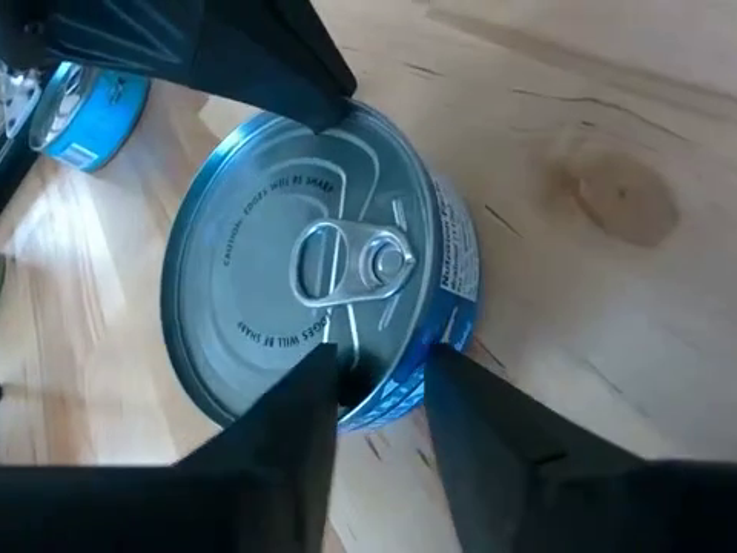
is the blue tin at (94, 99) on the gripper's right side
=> No.
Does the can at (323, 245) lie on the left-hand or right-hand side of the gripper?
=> left
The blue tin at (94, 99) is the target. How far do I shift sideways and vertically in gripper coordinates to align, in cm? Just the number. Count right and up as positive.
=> (-15.5, 5.7)
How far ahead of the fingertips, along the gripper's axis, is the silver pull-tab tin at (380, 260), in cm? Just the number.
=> 0.7
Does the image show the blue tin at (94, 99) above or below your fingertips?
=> Above.
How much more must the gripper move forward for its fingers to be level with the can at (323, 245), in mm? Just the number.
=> 18
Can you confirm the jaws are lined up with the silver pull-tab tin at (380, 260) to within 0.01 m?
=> No.
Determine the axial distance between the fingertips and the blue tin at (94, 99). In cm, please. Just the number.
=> 21.0
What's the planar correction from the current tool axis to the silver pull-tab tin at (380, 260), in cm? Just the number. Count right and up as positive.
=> (-0.2, 2.2)
